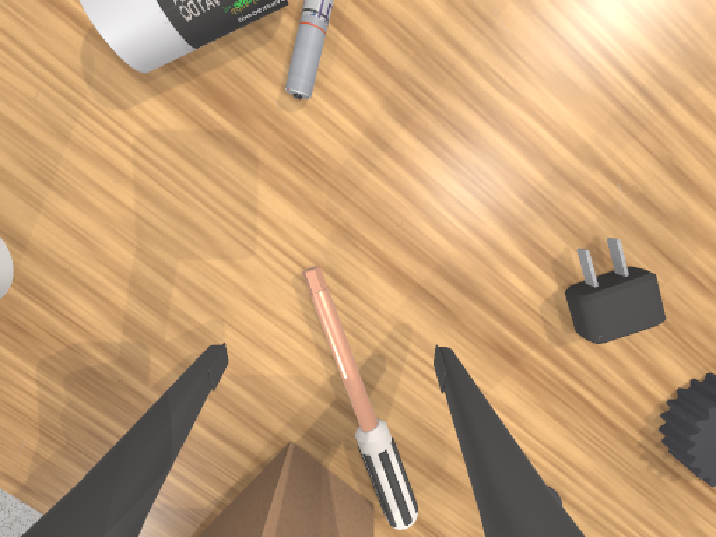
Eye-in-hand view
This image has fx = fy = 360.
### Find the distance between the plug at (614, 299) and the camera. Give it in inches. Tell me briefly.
5.7 inches from the camera.

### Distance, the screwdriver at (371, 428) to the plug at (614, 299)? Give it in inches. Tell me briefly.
About 4.6 inches apart.

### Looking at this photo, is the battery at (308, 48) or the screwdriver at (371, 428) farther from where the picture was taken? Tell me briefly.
The screwdriver sits farther back.

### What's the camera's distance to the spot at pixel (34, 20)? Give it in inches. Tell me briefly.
The spot at pixel (34, 20) sits about 5.7 inches away.

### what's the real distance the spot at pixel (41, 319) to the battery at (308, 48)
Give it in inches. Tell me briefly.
Straight line: 6.9 inches.

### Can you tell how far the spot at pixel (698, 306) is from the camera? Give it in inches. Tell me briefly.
Roughly 6.4 inches from the viewpoint.

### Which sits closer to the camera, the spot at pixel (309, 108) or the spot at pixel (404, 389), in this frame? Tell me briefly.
That's the spot at pixel (309, 108).

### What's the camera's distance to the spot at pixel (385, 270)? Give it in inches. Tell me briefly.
About 6.4 inches.

